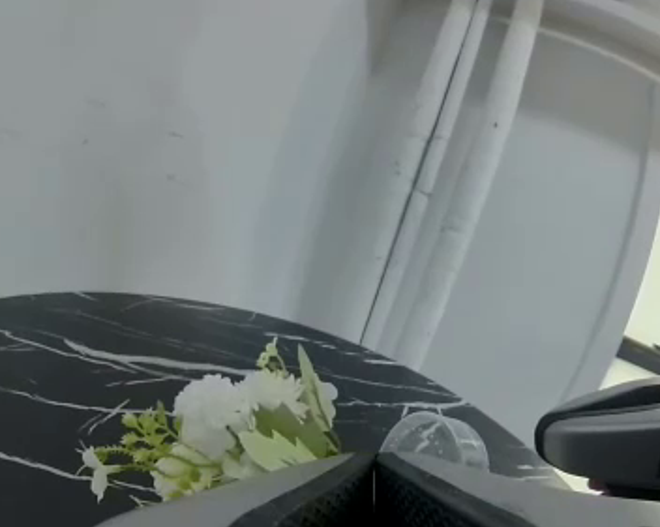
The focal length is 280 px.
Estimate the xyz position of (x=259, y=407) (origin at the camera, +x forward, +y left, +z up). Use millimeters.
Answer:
(150, 43, -83)

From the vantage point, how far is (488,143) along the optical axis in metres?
0.642

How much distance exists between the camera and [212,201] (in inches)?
23.35

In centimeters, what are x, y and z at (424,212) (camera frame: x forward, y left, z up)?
(72.1, -24.4, 13.8)

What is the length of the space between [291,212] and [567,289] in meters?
0.885

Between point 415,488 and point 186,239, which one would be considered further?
point 186,239

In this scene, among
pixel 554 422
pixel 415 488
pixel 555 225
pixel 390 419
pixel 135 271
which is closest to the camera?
pixel 415 488

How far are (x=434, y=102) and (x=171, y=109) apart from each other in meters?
0.620

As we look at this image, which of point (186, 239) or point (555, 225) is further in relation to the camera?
point (555, 225)

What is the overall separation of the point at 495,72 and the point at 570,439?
2.997 feet

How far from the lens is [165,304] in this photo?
0.451 m

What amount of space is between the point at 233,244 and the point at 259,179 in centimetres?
17.1

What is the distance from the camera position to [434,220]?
71.4cm

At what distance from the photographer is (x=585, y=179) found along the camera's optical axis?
70.0cm

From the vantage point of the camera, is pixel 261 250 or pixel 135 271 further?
pixel 261 250

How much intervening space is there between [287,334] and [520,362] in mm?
760

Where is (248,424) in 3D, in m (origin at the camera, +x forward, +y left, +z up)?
(0.132, 0.045, -0.083)

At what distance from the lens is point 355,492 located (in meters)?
0.074

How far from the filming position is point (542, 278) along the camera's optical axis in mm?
741

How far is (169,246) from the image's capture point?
528 millimetres

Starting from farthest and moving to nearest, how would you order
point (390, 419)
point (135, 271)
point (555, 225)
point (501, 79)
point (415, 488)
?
point (555, 225)
point (501, 79)
point (135, 271)
point (390, 419)
point (415, 488)

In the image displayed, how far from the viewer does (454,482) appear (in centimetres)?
6.5

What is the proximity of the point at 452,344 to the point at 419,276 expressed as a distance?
0.300 meters
